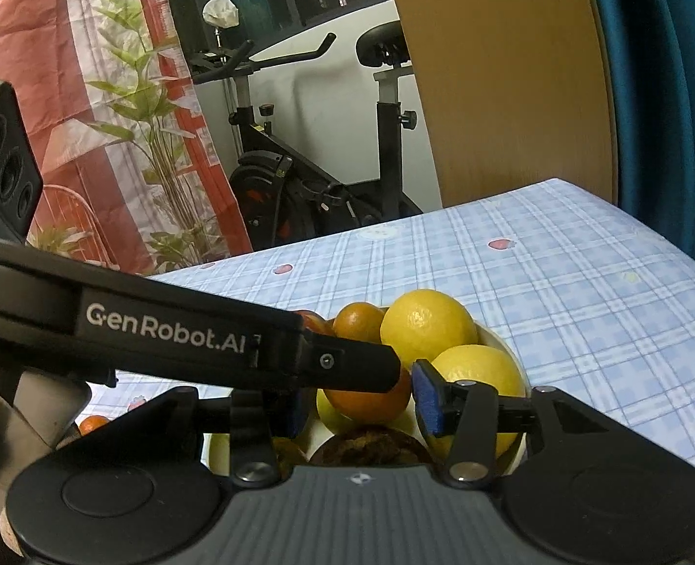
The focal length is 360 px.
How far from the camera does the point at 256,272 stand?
490mm

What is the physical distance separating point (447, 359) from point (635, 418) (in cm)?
12.8

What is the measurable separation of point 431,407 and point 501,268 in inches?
10.27

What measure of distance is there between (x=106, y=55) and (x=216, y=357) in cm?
126.2

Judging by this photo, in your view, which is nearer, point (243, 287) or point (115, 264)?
point (243, 287)

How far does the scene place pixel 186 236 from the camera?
115.4 cm

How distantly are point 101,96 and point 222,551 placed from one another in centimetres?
123.6

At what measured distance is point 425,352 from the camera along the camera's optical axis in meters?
0.203

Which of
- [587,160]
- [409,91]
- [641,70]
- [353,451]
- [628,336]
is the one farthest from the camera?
[409,91]

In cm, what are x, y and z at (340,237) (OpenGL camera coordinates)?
(-1.0, 6.3, -51.1)

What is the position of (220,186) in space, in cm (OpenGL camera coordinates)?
(-46.2, 34.4, -123.4)

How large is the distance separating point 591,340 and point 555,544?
23.3cm

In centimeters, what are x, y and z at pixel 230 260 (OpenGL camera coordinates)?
(-18.8, 3.6, -56.7)

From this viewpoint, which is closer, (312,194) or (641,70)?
(641,70)

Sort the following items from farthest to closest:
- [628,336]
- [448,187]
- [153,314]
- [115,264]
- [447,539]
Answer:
[115,264] → [448,187] → [628,336] → [153,314] → [447,539]

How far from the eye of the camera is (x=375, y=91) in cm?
118.9

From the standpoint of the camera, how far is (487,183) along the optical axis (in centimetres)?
56.7

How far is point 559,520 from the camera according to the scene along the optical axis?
3.9 cm

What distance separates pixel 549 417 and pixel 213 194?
1308 millimetres

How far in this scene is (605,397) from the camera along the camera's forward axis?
0.572 ft

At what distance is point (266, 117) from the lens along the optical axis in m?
1.169

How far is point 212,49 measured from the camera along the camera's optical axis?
1159mm
